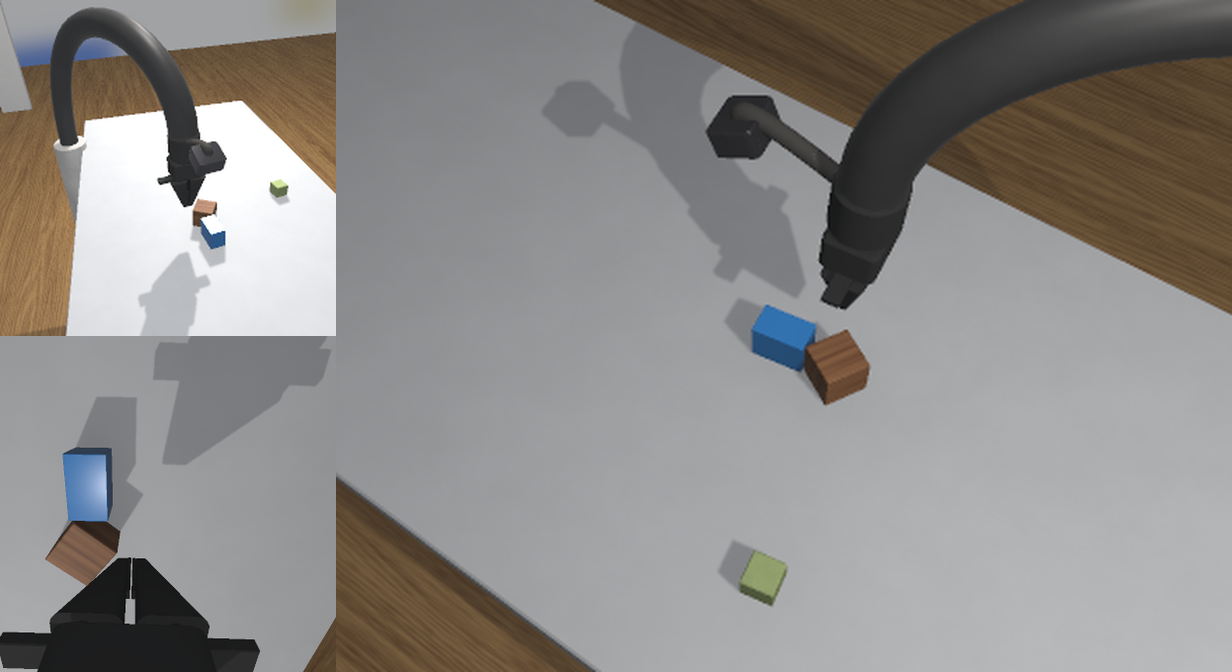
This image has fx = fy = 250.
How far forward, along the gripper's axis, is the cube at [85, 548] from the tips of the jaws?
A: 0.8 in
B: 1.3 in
A
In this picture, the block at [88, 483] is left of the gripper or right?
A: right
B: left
B
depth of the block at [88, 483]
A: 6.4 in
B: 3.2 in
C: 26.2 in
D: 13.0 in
A
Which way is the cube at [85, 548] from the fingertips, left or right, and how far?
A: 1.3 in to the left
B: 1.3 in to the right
A
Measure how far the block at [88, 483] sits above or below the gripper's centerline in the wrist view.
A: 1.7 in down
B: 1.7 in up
B
